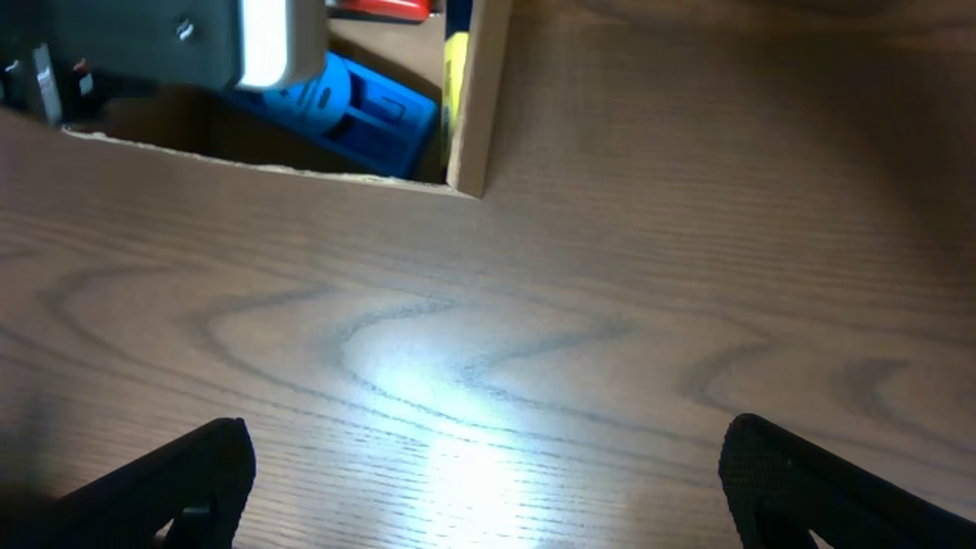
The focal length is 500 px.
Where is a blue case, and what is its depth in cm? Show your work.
Position in the image: (351, 109)
Endpoints: (316, 142), (354, 64)
Size in the image = sqrt((354 - 316)**2 + (142 - 64)**2) = 87 px
True size ~ 5.1 cm
Distance from the camera = focal length * true size / size in the image = 500 * 5.1 / 87 = 29.3 cm
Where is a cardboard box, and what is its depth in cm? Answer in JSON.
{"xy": [180, 122], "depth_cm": 30.0}
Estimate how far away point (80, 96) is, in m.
0.14
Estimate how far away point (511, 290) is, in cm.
31.5
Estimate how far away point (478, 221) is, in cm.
31.3
